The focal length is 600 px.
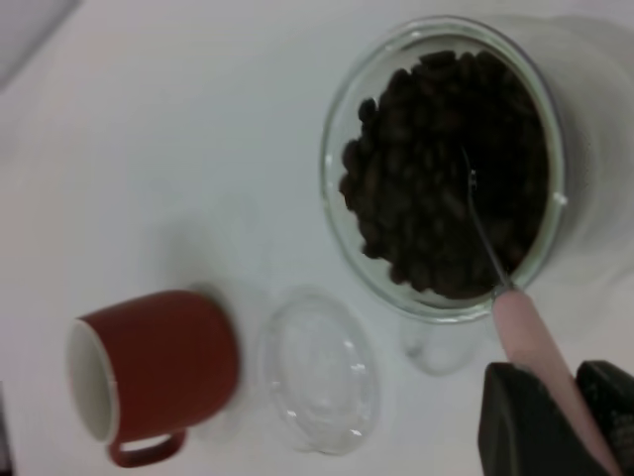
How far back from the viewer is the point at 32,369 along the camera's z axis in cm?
73.9

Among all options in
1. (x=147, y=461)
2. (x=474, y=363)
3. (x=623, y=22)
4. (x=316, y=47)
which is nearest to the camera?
(x=623, y=22)

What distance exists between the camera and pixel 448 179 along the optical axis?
193 millimetres

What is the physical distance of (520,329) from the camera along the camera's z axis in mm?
137

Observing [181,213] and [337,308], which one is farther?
[181,213]

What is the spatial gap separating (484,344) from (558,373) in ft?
0.465

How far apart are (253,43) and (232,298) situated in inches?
6.34

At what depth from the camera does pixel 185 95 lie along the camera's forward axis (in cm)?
40.9

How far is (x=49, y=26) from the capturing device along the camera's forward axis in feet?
1.820

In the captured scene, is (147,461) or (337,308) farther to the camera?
(147,461)

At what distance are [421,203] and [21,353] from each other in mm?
708

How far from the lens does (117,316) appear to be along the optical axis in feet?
1.206

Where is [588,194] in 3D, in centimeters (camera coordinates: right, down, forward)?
(10.0, -1.8, 22.1)

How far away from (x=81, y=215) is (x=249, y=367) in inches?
10.39

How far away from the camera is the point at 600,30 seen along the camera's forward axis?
21.0cm

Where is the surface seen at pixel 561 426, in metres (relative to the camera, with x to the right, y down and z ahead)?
(0.040, 0.029, 0.097)

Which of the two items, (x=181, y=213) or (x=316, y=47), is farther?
(x=181, y=213)

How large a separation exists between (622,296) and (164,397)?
25.4 cm

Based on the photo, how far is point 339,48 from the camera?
30.1 cm

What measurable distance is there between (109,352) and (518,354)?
270 millimetres

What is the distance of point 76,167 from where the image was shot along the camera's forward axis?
0.556 metres

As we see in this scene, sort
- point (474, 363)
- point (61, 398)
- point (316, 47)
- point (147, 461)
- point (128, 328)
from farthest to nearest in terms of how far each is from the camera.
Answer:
point (61, 398)
point (147, 461)
point (128, 328)
point (316, 47)
point (474, 363)

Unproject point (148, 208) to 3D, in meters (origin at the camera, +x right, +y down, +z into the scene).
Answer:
(-0.127, -0.027, 0.467)
